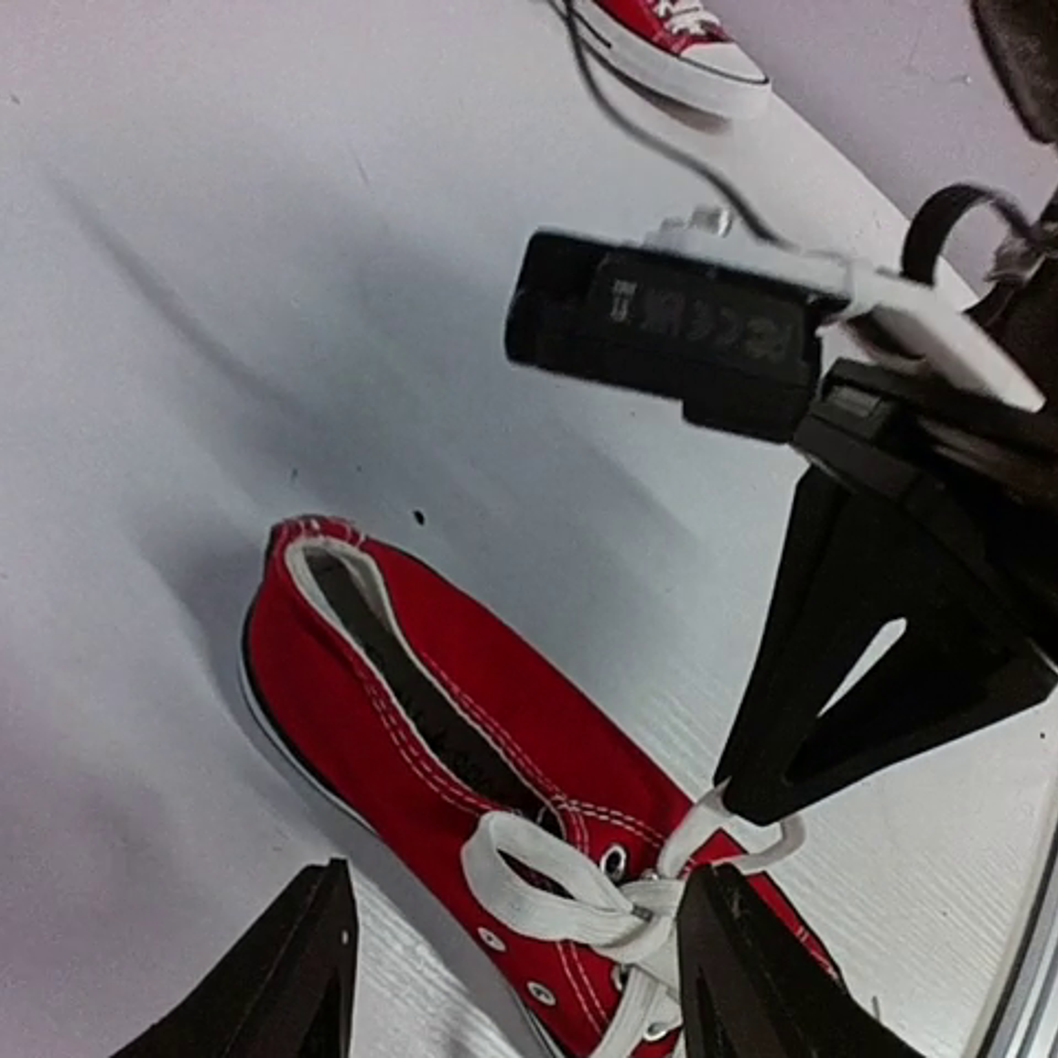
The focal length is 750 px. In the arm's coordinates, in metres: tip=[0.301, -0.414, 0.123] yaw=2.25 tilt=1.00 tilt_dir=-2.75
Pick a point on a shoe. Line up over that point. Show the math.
Shoe: pixel (402, 699)
Going straight down, the gripper lands at: (363, 884)
Offset right in the picture ≈ -0.006 m, after correcting for the viewing angle (in raw pixels, the point is right of the landing spot)
Offset up in the picture ≈ 0.040 m
Picture right, in the arm's axes = (cos(yaw), sin(yaw)) = (cos(2.25), sin(2.25)) = (-0.628, 0.778)
Picture up, in the arm's axes = (-sin(yaw), cos(yaw)) = (-0.778, -0.628)
Move = offset right × picture right + offset up × picture up = -0.006 × (-0.628, 0.778) + 0.040 × (-0.778, -0.628) = (-0.027, -0.030) m
Target = tip + move = (0.301, -0.414) + (-0.027, -0.030) = (0.274, -0.444) m
Length of the move = √((-0.027)² + (-0.030)²) = 0.040 m
Lined up to begin with (within 0.02 m)? 0.040 ≥ 0.02, so no
